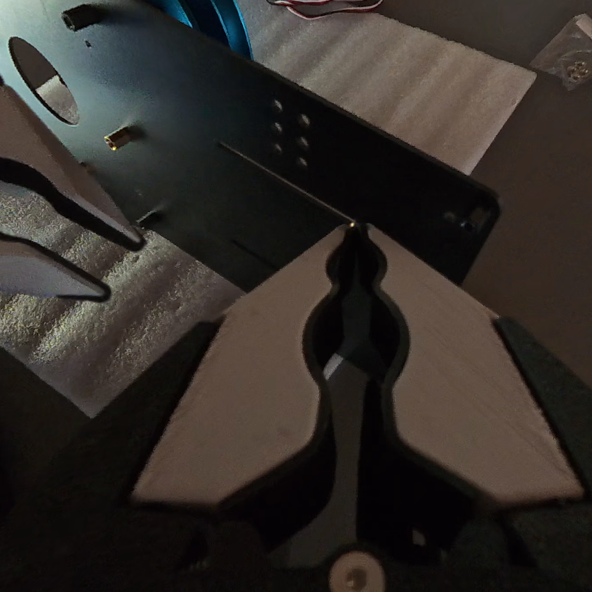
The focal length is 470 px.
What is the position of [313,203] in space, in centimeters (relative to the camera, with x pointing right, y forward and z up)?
(0.7, 16.1, 3.2)

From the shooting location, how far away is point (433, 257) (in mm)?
139

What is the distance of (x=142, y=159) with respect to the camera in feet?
0.713

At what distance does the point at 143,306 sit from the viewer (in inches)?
10.23

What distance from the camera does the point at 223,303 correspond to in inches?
9.93

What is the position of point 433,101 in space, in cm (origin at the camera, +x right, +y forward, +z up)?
(9.0, 28.9, 12.6)

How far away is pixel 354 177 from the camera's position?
0.458ft

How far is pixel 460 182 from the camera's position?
0.377 ft

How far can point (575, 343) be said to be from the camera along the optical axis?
0.700ft

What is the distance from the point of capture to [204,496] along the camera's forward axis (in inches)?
2.67

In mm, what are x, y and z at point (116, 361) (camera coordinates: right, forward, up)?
(-85, 251, -31)

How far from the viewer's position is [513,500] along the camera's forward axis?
6.1 cm
